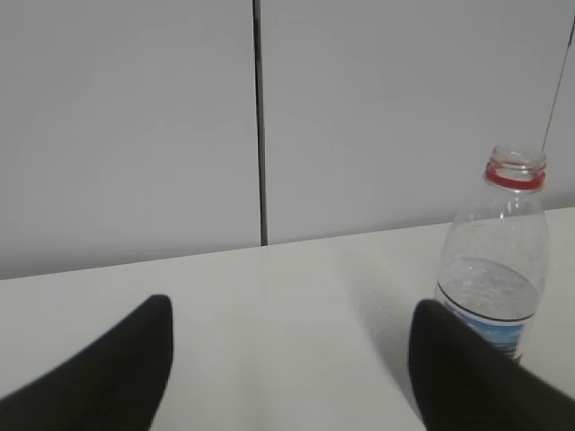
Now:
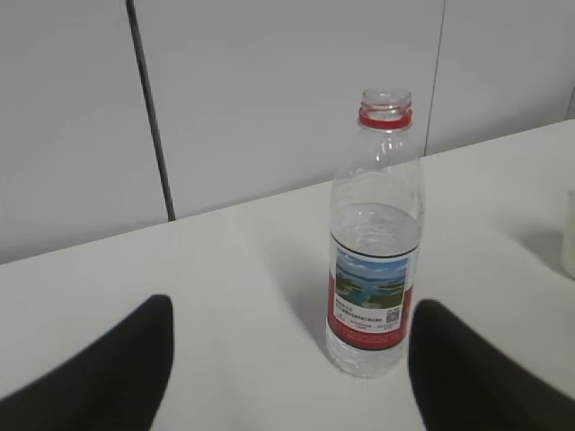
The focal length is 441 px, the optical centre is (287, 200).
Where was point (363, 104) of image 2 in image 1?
[492, 160]
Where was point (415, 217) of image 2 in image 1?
[534, 284]
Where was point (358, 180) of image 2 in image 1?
[476, 236]
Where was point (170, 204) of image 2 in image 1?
[264, 230]
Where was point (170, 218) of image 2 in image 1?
[262, 243]
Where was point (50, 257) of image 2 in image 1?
[155, 263]
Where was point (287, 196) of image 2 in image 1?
[379, 236]
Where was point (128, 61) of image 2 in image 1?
[251, 94]
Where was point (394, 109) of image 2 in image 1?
[526, 170]
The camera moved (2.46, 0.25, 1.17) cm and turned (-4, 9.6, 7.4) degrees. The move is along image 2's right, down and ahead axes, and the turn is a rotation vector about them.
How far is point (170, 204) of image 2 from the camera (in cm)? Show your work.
Match in image 1: (264, 230)
Lens distortion: small
Without the rotation = (264, 230) rotated by (4, -9.6, -7.4) degrees = (191, 207)
Shift in x = 191 - 170 = 21 px
Pixels from centre = 191 - 287 = -96 px
Depth = (focal length * move right - pixels from centre * move ahead) / shift = (441 * 2.46 - (-96) * 1.17) / 21 = (1084.86 - (-112.32)) / 21 = 1197.18 / 21 = 57.0 cm
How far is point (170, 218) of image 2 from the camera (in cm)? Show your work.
Match in image 1: (262, 243)
Lens distortion: small
Without the rotation = (262, 243) rotated by (4, -9.6, -7.4) degrees = (191, 220)
Shift in x = 191 - 170 = 21 px
Pixels from centre = 191 - 287 = -96 px
Depth = (focal length * move right - pixels from centre * move ahead) / shift = (441 * 2.46 - (-96) * 1.17) / 21 = (1084.86 - (-112.32)) / 21 = 1197.18 / 21 = 57.0 cm
